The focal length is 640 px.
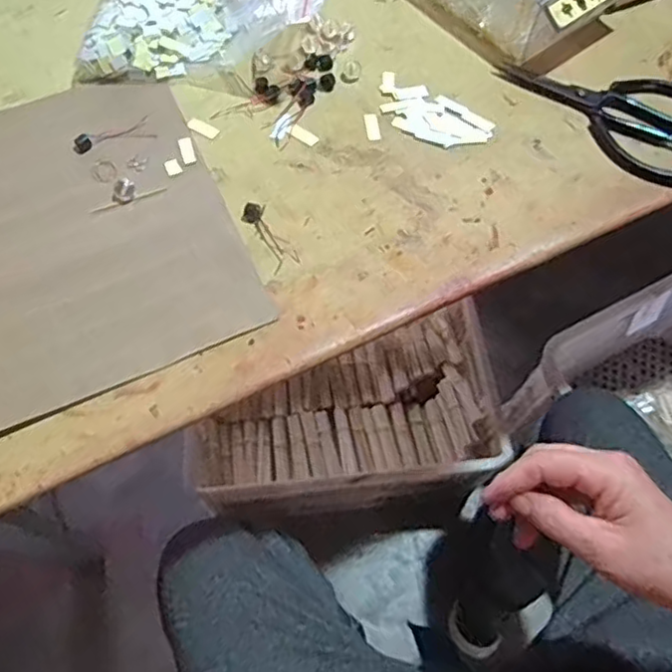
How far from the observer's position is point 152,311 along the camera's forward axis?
446 millimetres

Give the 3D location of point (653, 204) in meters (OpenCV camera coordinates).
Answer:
(0.246, -0.105, 0.499)

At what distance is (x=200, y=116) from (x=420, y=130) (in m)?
0.186

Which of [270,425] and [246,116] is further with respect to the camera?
[270,425]

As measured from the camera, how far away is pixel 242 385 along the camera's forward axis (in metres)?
0.425

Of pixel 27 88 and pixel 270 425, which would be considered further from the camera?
pixel 270 425

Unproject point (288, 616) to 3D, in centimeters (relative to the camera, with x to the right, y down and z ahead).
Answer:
(-4.2, 23.0, 60.5)

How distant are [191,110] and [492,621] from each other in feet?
2.827

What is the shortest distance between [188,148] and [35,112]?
0.141 m

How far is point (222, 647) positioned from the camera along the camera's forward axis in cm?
58.3

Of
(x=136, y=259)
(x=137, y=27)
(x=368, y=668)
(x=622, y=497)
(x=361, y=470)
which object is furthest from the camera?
(x=361, y=470)

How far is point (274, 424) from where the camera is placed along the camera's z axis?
40.35 inches

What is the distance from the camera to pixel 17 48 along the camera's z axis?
0.543 meters

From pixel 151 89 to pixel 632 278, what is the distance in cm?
110.4

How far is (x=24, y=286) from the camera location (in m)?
0.446

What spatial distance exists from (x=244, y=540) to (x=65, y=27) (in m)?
0.514

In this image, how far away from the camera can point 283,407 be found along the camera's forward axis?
103.2cm

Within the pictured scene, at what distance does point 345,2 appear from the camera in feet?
1.877

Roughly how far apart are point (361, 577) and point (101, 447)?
78.8 cm

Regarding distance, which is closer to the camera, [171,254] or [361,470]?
[171,254]

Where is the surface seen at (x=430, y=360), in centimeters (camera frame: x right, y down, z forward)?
(14.7, 3.0, 104.4)

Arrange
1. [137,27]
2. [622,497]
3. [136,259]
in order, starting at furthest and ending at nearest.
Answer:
[137,27] → [136,259] → [622,497]

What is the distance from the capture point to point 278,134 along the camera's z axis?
51.3 cm
